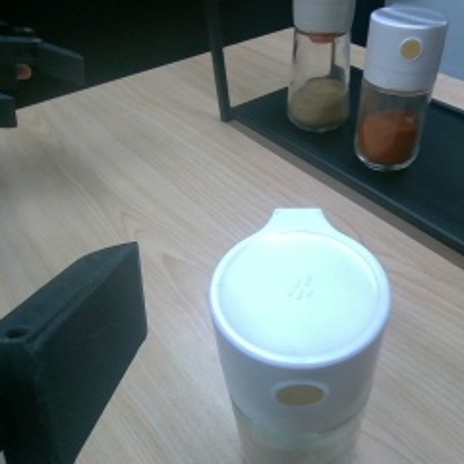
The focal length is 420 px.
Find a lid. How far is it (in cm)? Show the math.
Position in the image: (406, 26)
Edges: (367, 43), (442, 52)
Span in the image = √((442 − 367)² + (52 − 43)²) = 76 px
Real span ≈ 5.9 cm
Distance = focal length × real span / span in the image = 420 × 5.9 / 76 = 32.6 cm
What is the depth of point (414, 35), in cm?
31.5
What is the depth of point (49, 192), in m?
0.431
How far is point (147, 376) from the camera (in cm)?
26.8
